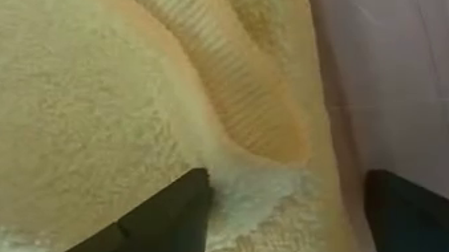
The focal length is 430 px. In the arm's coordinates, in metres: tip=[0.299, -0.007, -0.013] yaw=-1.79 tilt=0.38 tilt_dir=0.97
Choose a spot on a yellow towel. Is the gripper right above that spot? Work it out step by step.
Yellow towel: at (68, 41)
Going straight down, the gripper lands at: (290, 182)
Offset right in the image ≈ -0.059 m
Offset up in the image ≈ 0.034 m
Image right, in the arm's axes = (cos(yaw), sin(yaw)) = (cos(-1.79), sin(-1.79)) = (-0.217, -0.976)
Image up, in the arm's axes = (-sin(yaw), cos(yaw)) = (0.976, -0.217)
Move = offset right · image right + offset up · image up = -0.059 · (-0.217, -0.976) + 0.034 · (0.976, -0.217) = (0.046, 0.050) m
Target = tip + move = (0.299, -0.007) + (0.046, 0.050) = (0.345, 0.043) m
Distance to move = √(0.046² + 0.050²) = 0.068 m
Lined up (within 0.02 m)? 0.068 ≥ 0.02, so no
